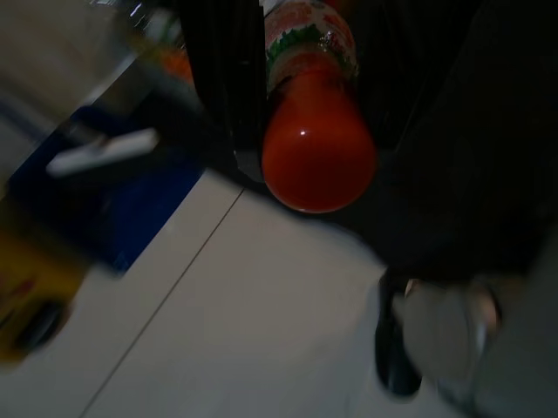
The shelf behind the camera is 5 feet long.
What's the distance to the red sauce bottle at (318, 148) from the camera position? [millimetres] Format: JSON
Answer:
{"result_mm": 69}
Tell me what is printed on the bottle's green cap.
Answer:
The bottle's cap is red, not green.
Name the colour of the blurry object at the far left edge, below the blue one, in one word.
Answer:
Yellow
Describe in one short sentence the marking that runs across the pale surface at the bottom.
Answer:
A thin dark line runs diagonally across it.
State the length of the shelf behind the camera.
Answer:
5 feet
